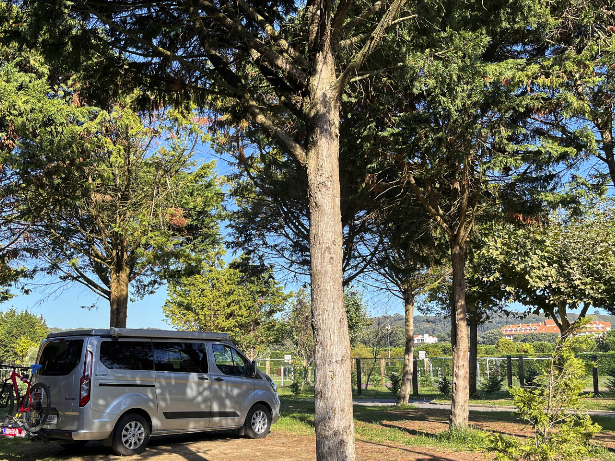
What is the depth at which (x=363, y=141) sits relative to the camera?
11034mm

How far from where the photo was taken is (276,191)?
15.9 meters

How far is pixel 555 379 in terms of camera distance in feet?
22.1

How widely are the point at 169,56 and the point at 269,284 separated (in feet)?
49.8

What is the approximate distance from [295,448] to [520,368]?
18.9 meters

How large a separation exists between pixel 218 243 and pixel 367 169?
10.2 meters

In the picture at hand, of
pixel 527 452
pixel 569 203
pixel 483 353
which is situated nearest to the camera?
pixel 527 452

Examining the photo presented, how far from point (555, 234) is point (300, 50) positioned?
14.2 m

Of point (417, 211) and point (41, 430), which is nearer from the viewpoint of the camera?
point (41, 430)

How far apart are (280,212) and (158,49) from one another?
9814 mm

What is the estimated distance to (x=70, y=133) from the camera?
11.6 metres

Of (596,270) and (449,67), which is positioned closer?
(449,67)

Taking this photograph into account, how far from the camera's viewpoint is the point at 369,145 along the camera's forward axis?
10870mm

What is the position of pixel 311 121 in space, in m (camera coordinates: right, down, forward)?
(0.04, -1.04, 5.87)

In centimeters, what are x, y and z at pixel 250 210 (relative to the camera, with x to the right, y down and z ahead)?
(-166, -58, 1747)

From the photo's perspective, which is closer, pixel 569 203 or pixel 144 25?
pixel 144 25

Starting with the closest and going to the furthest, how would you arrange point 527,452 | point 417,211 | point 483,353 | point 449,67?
point 527,452
point 449,67
point 417,211
point 483,353

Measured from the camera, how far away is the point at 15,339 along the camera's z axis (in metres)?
71.0

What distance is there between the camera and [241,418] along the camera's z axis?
39.7 feet

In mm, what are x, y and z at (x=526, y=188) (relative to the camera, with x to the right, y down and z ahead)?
(4143, -791, 11647)

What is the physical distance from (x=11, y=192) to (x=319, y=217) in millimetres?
8884

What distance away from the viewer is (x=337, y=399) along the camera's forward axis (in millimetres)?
5159

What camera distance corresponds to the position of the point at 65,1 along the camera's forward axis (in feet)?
22.1
